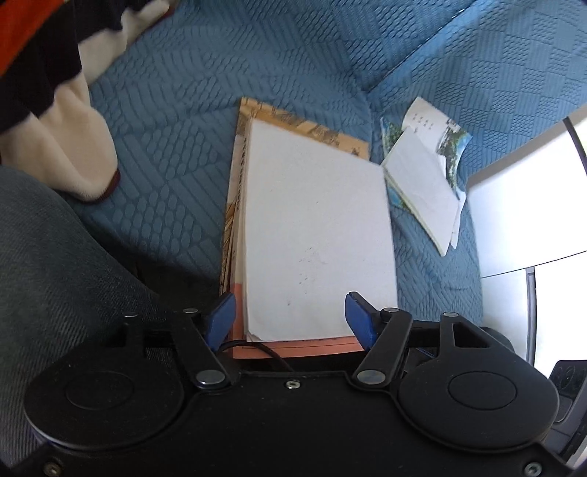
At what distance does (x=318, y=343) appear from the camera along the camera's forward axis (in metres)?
0.21

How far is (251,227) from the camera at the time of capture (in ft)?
0.71

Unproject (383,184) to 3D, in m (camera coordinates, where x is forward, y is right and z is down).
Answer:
(0.315, 0.110, -0.056)

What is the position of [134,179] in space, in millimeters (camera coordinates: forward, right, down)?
(212, -138, -46)

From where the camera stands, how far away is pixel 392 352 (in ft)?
0.23

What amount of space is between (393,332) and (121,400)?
8.2cm

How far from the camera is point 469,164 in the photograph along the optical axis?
1.828 feet

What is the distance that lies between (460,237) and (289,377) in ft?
1.84

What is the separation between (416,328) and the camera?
90 millimetres

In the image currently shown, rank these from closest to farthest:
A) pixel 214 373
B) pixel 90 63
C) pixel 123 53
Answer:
pixel 214 373 < pixel 90 63 < pixel 123 53

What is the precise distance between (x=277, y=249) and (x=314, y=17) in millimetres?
374

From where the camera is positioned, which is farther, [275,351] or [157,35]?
[157,35]

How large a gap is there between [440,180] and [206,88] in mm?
463

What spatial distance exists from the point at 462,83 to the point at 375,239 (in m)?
0.36

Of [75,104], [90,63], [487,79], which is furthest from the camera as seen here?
[487,79]

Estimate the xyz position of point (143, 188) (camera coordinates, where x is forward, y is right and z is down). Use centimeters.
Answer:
(21.5, -12.9, -3.8)

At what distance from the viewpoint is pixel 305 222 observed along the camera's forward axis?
0.24 meters

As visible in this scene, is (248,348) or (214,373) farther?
(248,348)

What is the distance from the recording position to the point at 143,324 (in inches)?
3.30

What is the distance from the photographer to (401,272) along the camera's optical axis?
0.36 meters

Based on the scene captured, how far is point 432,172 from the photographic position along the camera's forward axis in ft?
1.60

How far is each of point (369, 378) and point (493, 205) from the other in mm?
761

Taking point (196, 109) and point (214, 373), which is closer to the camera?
point (214, 373)
